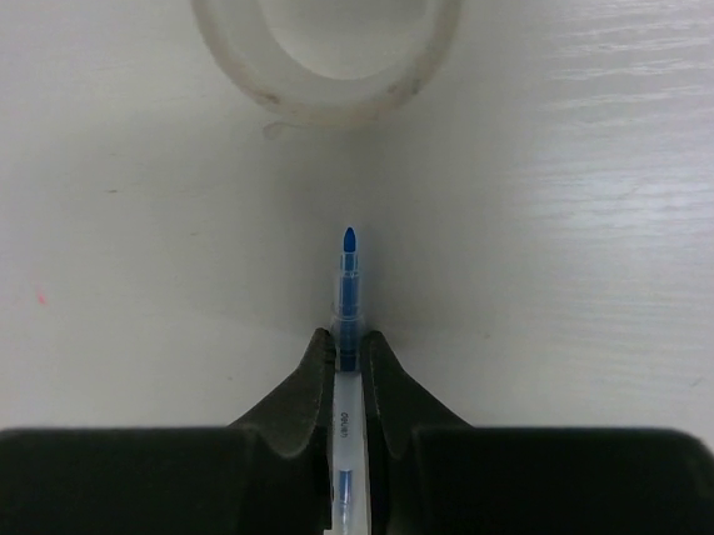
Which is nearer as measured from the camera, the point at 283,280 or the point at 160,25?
the point at 160,25

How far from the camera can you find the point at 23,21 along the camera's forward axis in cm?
11.7

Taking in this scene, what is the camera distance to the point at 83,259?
0.506 feet

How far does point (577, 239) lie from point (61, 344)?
17.6 centimetres

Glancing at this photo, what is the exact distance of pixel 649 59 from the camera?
3.77 inches

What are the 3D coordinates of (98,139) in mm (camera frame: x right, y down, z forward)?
(-69, -34, 130)

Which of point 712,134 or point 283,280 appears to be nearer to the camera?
point 712,134

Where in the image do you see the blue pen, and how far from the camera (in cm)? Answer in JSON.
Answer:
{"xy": [348, 279], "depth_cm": 13.4}

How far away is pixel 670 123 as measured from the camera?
0.101 meters

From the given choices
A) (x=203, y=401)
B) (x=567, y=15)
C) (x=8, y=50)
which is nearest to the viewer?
(x=567, y=15)

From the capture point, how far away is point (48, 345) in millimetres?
181

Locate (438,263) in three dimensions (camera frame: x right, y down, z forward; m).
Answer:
(0.021, -0.001, 0.129)

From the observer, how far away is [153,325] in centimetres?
16.4

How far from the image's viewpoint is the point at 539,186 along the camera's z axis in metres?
0.113

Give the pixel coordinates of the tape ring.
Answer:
(325, 101)

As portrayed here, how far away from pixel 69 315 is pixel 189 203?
73 mm

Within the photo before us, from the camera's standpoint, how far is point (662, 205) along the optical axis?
0.110m

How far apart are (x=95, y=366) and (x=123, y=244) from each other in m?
0.062

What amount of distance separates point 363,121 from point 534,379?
9.2 cm
